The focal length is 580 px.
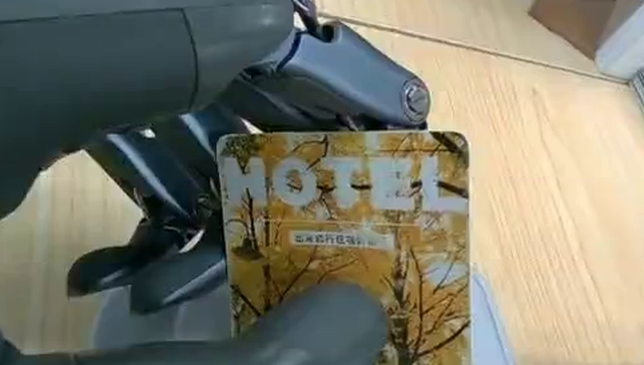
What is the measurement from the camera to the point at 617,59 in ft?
1.09

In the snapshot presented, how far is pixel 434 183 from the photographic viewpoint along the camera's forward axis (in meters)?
0.12

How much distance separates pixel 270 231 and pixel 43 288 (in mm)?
75

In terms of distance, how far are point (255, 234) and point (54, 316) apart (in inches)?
2.69

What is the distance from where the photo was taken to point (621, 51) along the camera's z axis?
1.082 ft

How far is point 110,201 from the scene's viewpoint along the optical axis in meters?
0.19

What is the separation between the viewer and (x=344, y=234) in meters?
0.13

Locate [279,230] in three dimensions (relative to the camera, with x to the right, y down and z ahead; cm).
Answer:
(-0.9, 1.1, 13.2)

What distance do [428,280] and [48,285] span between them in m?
0.11

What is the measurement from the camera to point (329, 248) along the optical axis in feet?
0.42

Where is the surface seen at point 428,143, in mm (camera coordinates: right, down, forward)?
(23, -8, 122)

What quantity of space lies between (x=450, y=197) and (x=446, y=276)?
0.02 meters

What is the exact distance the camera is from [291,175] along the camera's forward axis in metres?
0.13

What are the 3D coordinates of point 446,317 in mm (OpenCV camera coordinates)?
(28, 30, 125)

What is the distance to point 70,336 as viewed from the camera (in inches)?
6.27

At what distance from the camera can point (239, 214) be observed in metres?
0.13
